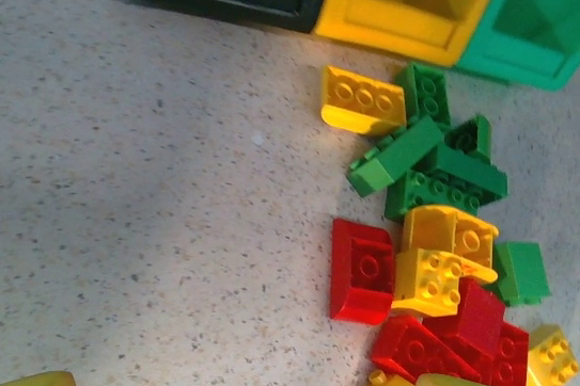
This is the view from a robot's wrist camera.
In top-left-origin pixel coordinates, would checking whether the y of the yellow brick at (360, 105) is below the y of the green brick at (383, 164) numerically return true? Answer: yes
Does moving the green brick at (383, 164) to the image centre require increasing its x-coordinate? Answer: no
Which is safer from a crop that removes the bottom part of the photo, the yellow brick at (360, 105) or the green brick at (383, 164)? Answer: the yellow brick
